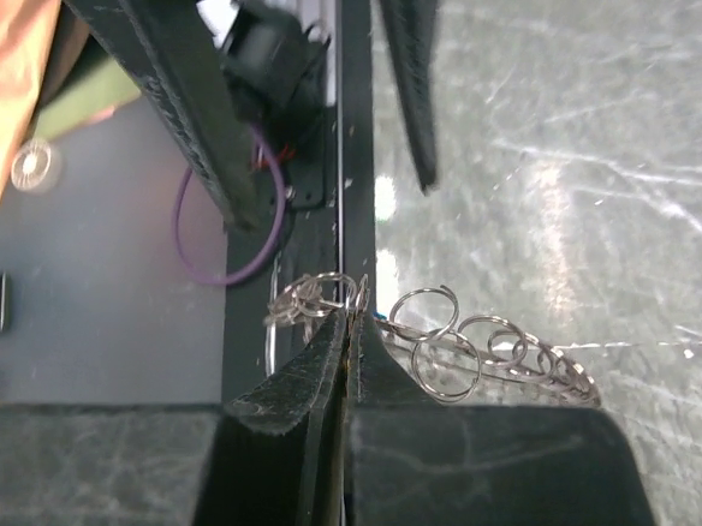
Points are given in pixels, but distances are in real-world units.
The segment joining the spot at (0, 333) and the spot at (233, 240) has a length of 31.4 centimeters.
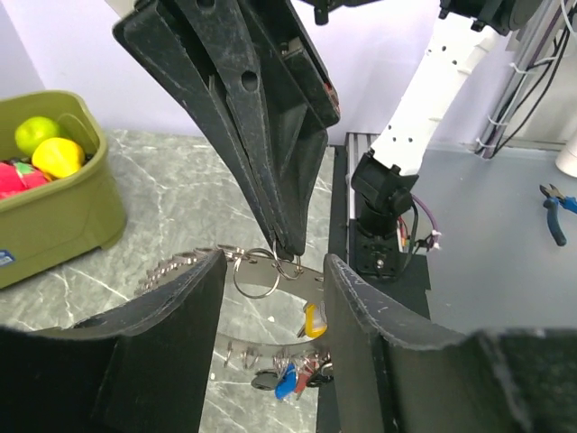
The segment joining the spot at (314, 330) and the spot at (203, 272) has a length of 9.0 centimeters.
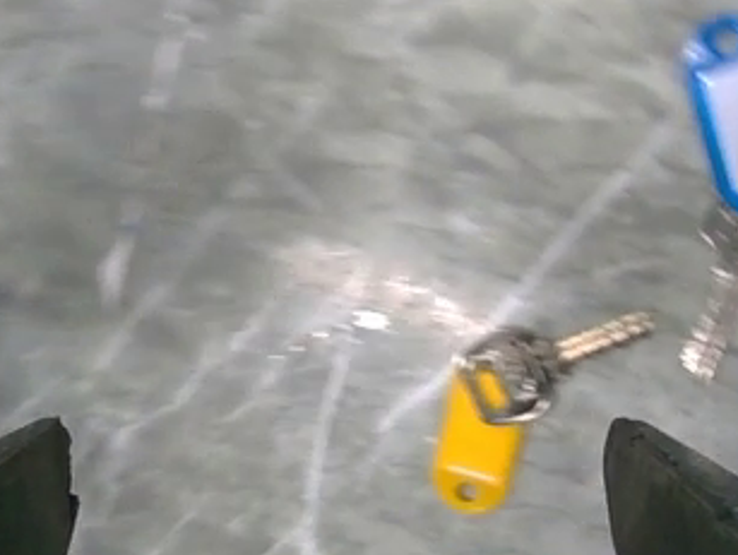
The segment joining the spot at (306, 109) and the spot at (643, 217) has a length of 9.7 centimeters.
